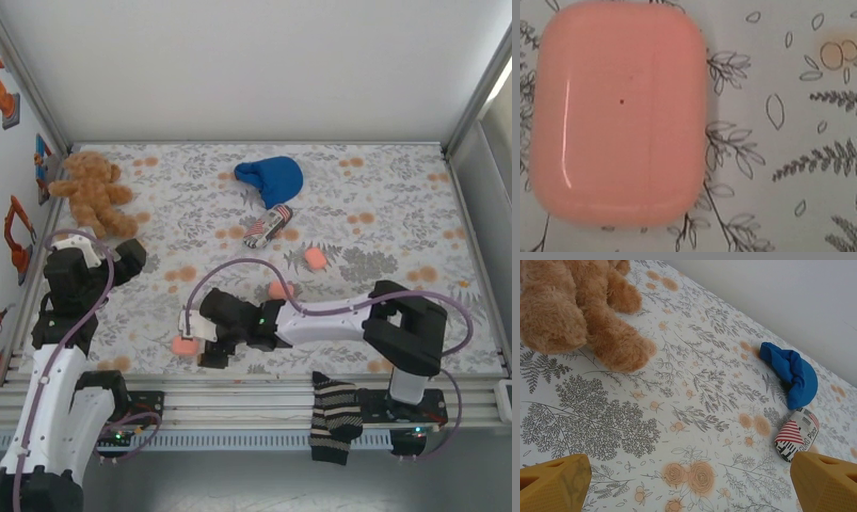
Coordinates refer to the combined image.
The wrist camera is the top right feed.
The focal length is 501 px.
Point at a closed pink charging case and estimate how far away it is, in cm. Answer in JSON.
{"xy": [622, 113], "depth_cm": 12.5}
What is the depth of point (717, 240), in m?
0.141
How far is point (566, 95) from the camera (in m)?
0.124
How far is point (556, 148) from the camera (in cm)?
12.2
